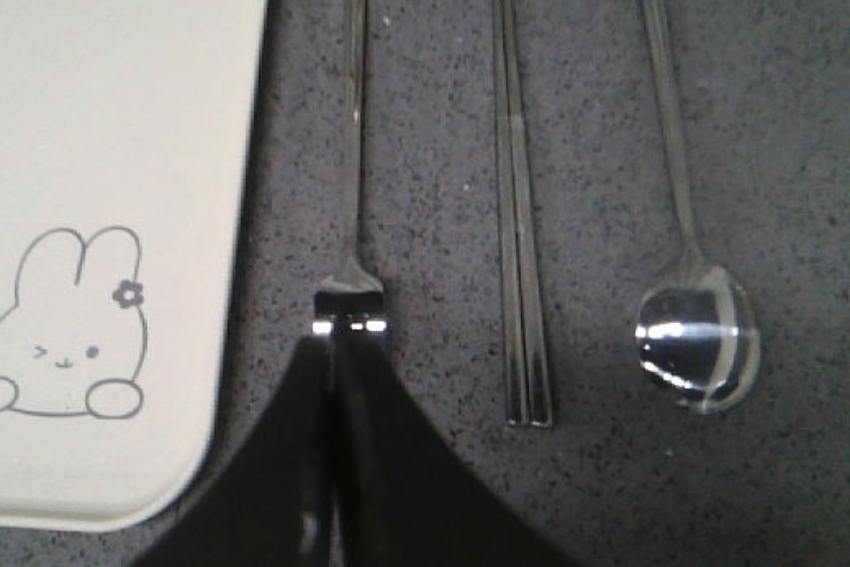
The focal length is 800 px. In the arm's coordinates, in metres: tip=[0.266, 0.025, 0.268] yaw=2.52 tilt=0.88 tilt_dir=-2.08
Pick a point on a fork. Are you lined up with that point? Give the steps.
Fork: pixel (349, 297)
Going straight down, the gripper lands at: (415, 520)
Gap right in the image ≈ -0.017 m
Gap up in the image ≈ 0.072 m
Image right, in the arm's axes = (cos(yaw), sin(yaw)) = (cos(2.52), sin(2.52)) = (-0.813, 0.582)
Image up, in the arm's axes = (-sin(yaw), cos(yaw)) = (-0.582, -0.813)
Move = gap right × image right + gap up × image up = -0.017 × (-0.813, 0.582) + 0.072 × (-0.582, -0.813) = (-0.028, -0.068) m
Goal = tip + move = (0.266, 0.025) + (-0.028, -0.068) = (0.238, -0.043) m
Length of the move = √((-0.028)² + (-0.068)²) = 0.074 m
Lined up (within 0.02 m)? 0.074 ≥ 0.02, so no
